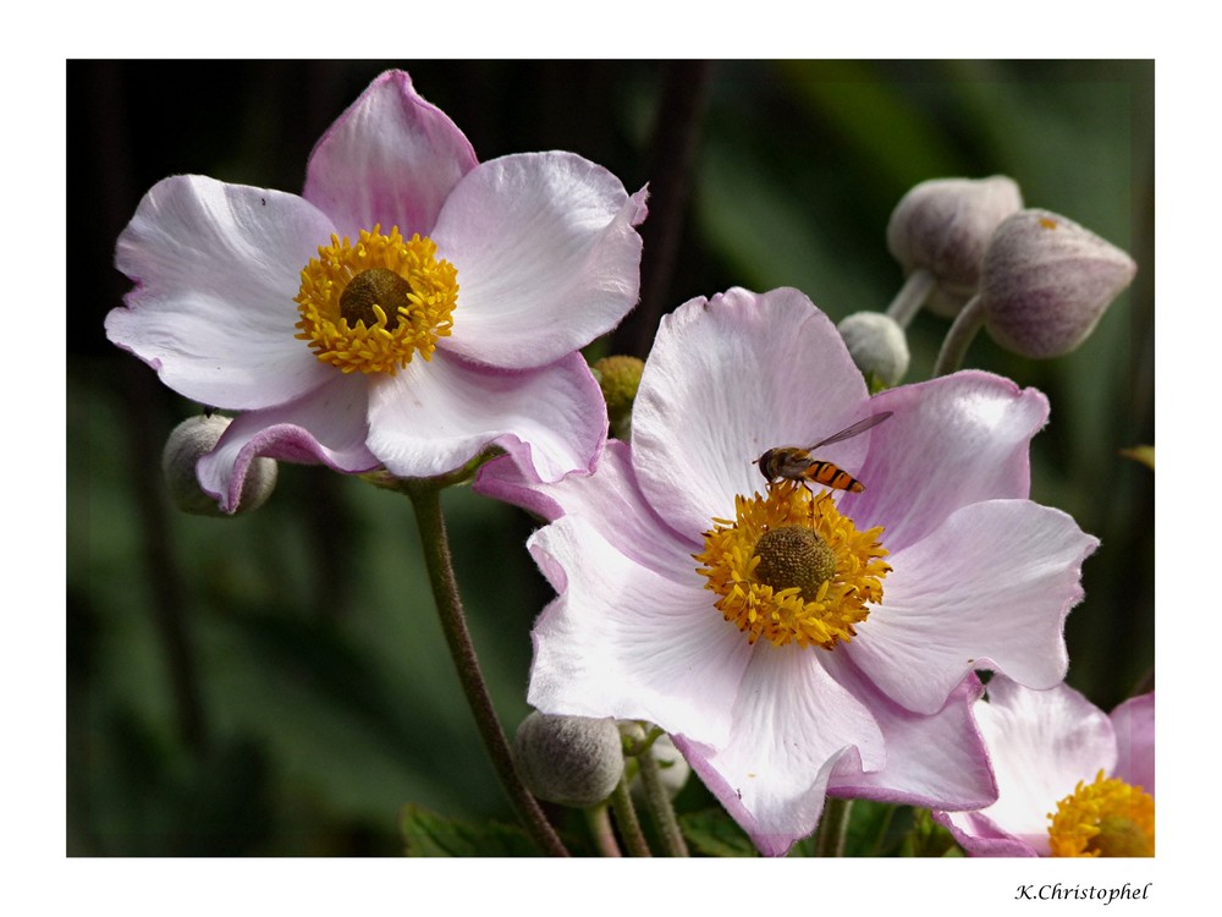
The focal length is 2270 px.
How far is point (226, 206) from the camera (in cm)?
21.9
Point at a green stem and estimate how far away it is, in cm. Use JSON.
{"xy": [469, 659], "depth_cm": 21.3}
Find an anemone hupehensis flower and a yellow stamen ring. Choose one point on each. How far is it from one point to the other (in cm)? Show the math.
Anemone hupehensis flower: at (799, 567), depth ≈ 20.9 cm
Yellow stamen ring: at (801, 588), depth ≈ 20.9 cm
Offset across the image ≈ 0.2 cm
Depth offset = 20.9 - 20.9 = 0.0 cm
Straight-line distance = sqrt(offset across the image^2 + depth offset^2) = sqrt(0.2^2 + 0.0^2) = 0.2 cm
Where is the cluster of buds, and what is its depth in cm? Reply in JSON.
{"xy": [989, 275], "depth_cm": 23.8}
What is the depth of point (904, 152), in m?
0.337
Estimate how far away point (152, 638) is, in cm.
33.3
